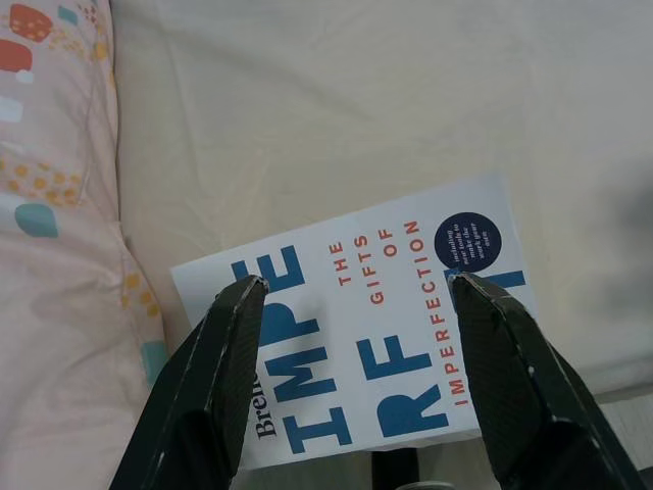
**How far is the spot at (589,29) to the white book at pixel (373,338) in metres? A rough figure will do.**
approx. 0.27 m

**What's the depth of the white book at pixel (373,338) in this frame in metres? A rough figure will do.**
approx. 0.25 m

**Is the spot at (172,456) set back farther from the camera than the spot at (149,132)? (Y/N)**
N

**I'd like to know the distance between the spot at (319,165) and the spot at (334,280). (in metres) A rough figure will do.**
approx. 0.10 m

